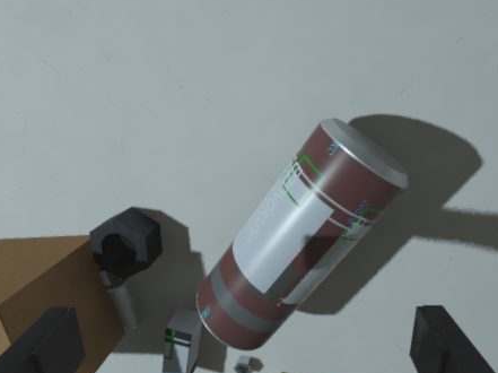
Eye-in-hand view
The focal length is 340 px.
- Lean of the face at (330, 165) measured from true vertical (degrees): 60
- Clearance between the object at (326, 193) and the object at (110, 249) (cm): 3.8
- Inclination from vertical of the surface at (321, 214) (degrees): 83
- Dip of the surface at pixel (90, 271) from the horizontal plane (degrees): 90
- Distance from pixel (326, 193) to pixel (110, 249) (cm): 16.1
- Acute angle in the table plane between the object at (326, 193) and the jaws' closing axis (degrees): 56
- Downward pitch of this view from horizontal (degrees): 66
